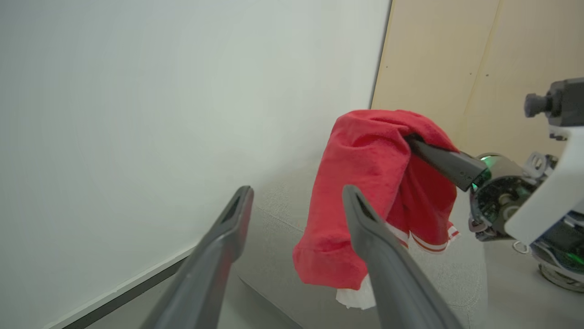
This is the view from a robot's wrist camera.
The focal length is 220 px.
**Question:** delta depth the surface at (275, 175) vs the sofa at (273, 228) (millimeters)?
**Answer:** 468mm.

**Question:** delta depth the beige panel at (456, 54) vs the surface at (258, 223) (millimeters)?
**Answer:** 599mm.

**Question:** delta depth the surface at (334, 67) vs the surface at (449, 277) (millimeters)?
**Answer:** 735mm.

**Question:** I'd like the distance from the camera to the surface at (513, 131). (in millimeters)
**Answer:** 1061mm.

